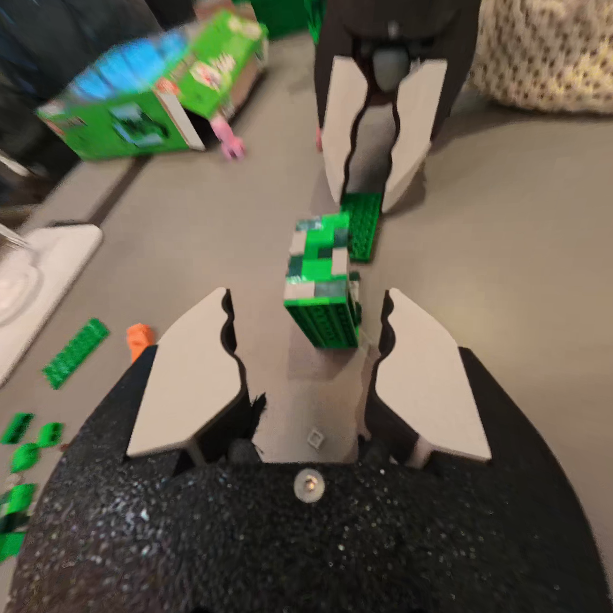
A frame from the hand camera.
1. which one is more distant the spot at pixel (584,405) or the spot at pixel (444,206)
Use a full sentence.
Measured from the camera, the farther of the spot at pixel (584,405) and the spot at pixel (444,206) is the spot at pixel (444,206).
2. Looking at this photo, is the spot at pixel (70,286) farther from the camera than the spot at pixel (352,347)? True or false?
true
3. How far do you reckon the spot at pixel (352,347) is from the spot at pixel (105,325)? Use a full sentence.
The 3D distance between the spot at pixel (352,347) and the spot at pixel (105,325) comes to 245 mm.
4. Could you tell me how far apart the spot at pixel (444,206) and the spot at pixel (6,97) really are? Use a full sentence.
The distance separating the spot at pixel (444,206) and the spot at pixel (6,97) is roughly 3967 mm.
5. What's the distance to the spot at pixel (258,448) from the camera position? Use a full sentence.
The distance from the camera to the spot at pixel (258,448) is 163 mm.
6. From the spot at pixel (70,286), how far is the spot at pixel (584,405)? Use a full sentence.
The distance of the spot at pixel (70,286) from the spot at pixel (584,405) is about 459 mm.
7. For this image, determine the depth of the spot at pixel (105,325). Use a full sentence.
In this image, the depth of the spot at pixel (105,325) is roughly 256 mm.
